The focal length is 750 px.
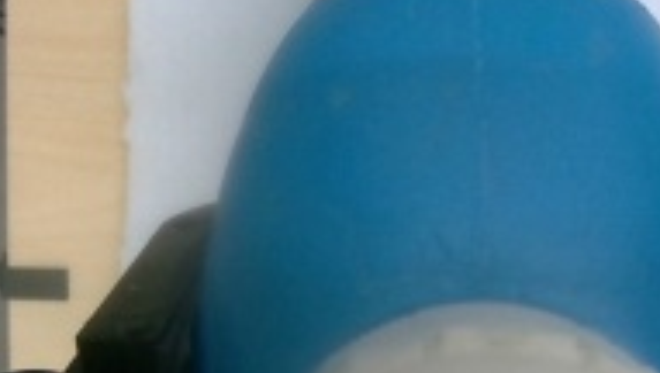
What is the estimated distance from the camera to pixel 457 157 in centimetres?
7.2

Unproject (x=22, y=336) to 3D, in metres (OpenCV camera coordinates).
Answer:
(-0.202, 0.099, 0.500)

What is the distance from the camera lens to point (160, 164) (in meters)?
0.47

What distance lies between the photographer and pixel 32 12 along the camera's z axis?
489mm

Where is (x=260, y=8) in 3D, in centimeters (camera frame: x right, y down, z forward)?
(-4.1, -10.8, 46.1)

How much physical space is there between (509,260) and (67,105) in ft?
1.52

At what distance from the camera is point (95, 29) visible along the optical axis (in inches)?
19.05

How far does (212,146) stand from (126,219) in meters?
0.08

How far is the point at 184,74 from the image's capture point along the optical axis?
46.8 centimetres

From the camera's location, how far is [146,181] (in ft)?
1.56

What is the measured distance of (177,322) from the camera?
3.07 inches

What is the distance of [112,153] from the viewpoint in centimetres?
48.7

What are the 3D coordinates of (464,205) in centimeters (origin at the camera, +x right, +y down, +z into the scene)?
(1.3, 0.2, 7.0)

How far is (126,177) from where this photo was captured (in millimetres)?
487

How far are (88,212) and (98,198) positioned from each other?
1.1cm
